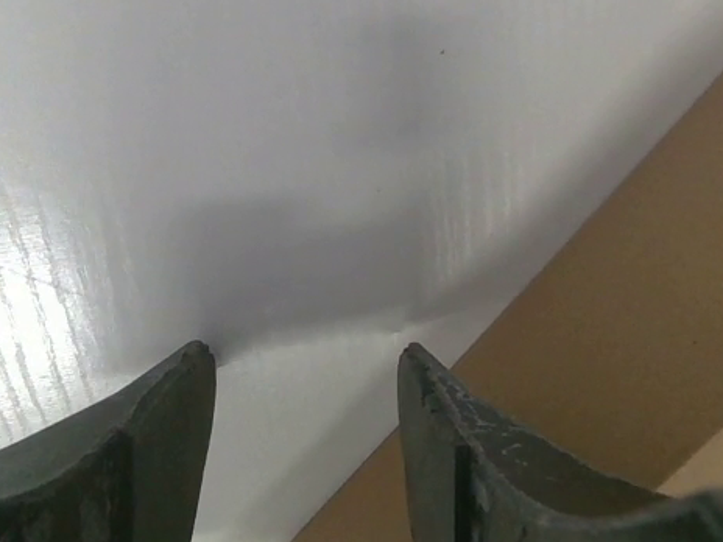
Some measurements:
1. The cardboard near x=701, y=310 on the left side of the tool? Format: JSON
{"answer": false}
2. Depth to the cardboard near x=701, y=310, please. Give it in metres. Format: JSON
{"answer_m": 0.113}
